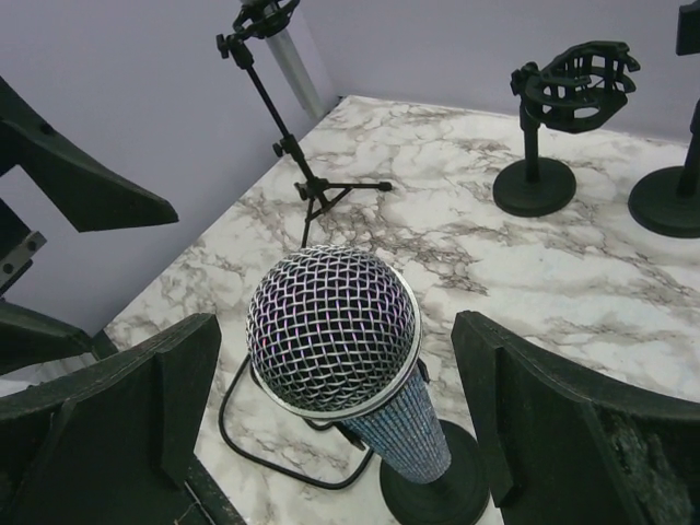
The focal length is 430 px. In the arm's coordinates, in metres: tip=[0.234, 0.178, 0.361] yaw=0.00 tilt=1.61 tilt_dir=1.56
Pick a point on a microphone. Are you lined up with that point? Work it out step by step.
Microphone: pixel (334, 327)
Spot straight below the gripper: (335, 321)
Offset right in the picture: about 0.012 m
Offset up in the picture: about -0.025 m
Picture right, in the arm's axes = (cos(yaw), sin(yaw)) = (cos(0.00), sin(0.00)) = (1.000, 0.000)
Picture up, in the arm's axes = (-sin(yaw), cos(yaw)) = (0.000, 1.000)
Move = offset right * picture right + offset up * picture up = 0.012 * (1.000, 0.000) + (-0.025) * (0.000, 1.000) = (0.012, -0.025) m
Target = tip + move = (0.234, 0.178) + (0.012, -0.025) = (0.246, 0.153) m
Distance to move = sqrt(0.012^2 + (-0.025)^2) = 0.028 m
Lined up (within 0.02 m)? 0.028 >= 0.02, so no
